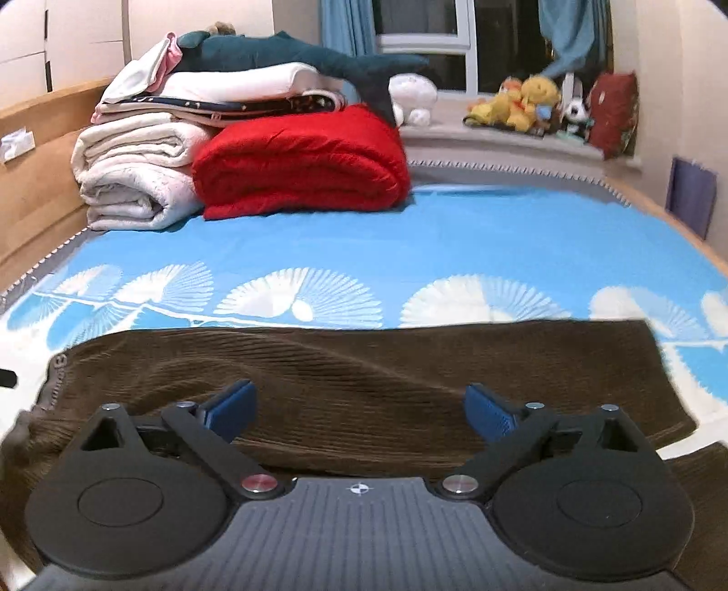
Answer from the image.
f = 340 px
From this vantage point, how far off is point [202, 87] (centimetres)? 76.0 centimetres
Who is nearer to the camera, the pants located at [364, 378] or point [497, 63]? the pants located at [364, 378]
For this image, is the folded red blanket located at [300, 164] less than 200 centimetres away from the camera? yes
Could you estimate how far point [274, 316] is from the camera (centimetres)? 49.7 centimetres
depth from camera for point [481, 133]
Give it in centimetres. 108.2 centimetres
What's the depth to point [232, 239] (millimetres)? 746 millimetres
